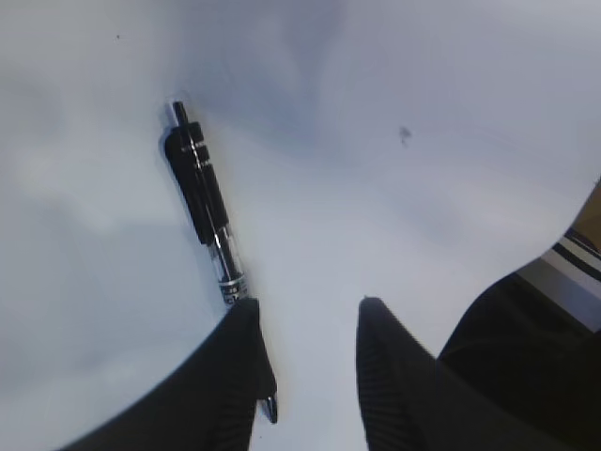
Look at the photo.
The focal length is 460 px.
Q: how far away is the white desk at x=423, y=75 from the camera in this shot
In cm, please.
A: 19.8
Q: How far is the black pen at x=207, y=203 from me, looking through this camera (cm)?
A: 18.5
Q: quick q: the spot at pixel x=477, y=429 farther from cam than the spot at pixel x=23, y=167? True or false?
A: false
